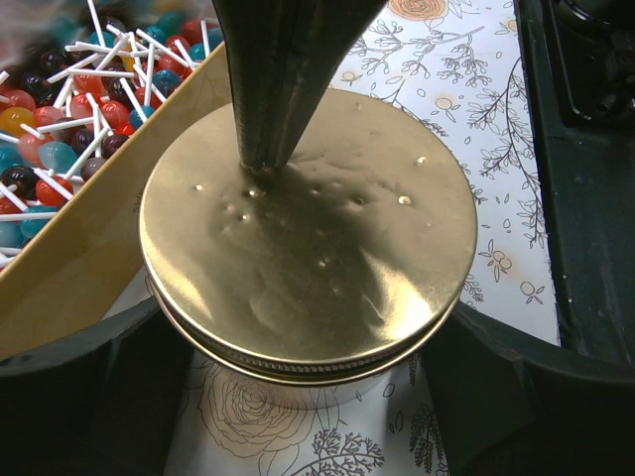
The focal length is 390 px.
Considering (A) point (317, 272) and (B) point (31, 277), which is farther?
(B) point (31, 277)

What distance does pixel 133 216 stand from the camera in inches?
5.61

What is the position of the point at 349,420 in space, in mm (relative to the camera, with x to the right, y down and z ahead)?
(14, 61, 132)

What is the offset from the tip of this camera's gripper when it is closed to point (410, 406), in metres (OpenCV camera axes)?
(0.036, 0.039, -0.015)

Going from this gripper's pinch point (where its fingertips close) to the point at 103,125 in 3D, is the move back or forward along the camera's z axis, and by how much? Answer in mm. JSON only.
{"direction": "forward", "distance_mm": 28}

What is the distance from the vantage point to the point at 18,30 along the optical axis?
190 mm

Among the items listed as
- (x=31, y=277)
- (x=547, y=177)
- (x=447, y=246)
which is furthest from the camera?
(x=547, y=177)

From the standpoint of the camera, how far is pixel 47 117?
0.179 m

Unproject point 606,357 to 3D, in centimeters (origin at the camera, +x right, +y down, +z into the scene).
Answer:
(11.1, 4.3, 14.4)

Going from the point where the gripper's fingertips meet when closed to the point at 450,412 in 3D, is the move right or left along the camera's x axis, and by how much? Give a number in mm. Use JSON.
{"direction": "right", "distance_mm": 41}

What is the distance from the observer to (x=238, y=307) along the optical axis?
8.0cm

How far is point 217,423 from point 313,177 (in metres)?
0.091

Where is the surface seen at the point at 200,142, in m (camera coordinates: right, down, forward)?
(-0.028, -0.026, 0.101)

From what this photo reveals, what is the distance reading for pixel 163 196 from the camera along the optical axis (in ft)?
0.305

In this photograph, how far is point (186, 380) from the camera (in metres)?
0.137

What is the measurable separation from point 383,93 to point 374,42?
4.6 centimetres

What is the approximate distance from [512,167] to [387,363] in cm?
14.6

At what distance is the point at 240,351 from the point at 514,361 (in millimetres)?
54

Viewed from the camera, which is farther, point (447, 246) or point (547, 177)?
point (547, 177)

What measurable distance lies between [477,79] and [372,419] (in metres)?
0.189

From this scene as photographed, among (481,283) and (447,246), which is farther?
(481,283)

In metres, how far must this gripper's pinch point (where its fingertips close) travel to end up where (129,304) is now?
0.069

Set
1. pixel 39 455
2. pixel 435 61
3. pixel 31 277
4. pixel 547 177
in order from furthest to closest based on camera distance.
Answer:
pixel 435 61
pixel 547 177
pixel 31 277
pixel 39 455

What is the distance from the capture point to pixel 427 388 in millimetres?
137

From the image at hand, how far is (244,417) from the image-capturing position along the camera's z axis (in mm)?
132

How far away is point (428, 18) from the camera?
247 mm

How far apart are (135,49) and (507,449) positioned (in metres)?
0.220
